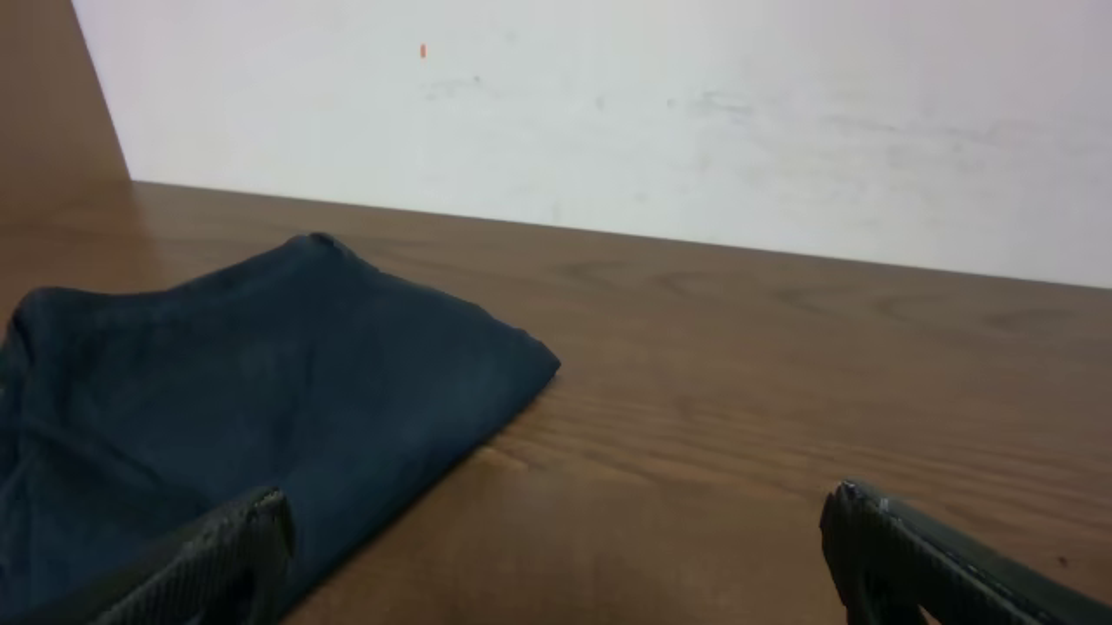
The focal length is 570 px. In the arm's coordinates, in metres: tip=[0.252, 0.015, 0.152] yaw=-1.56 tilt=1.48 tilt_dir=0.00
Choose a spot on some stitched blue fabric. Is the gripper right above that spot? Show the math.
Stitched blue fabric: pixel (303, 375)
Spot straight below the gripper: below the image
Gap right in the image ~ -0.128 m
Gap up in the image ~ 0.181 m
Image right, in the arm's axes = (cos(yaw), sin(yaw)) = (cos(-1.56), sin(-1.56)) = (0.011, -1.000)
Image up, in the arm's axes = (-sin(yaw), cos(yaw)) = (1.000, 0.011)
Move = gap right * image right + gap up * image up = -0.128 * (0.011, -1.000) + 0.181 * (1.000, 0.011) = (0.180, 0.130) m
Goal = tip + move = (0.252, 0.015) + (0.180, 0.130) = (0.432, 0.145) m
Distance to move = sqrt(0.180**2 + 0.130**2) = 0.222 m
Lined up (within 0.02 m)? 0.222 >= 0.02, so no
